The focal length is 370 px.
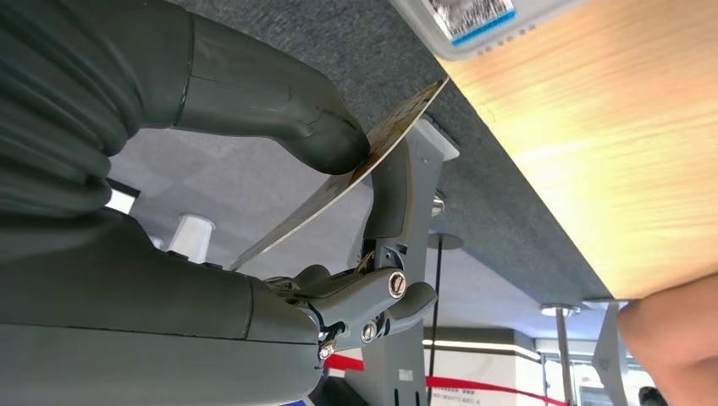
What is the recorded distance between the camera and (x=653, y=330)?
1.472ft

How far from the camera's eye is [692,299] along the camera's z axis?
404 mm

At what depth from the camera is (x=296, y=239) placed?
2.89 metres

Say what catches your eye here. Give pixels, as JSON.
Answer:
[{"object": "reader", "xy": [483, 19]}, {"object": "thin ID card", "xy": [394, 127]}]

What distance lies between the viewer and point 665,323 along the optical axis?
43.4 centimetres

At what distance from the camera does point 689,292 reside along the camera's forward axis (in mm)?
404

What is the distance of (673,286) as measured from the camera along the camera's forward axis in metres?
0.41

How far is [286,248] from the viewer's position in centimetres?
314.2
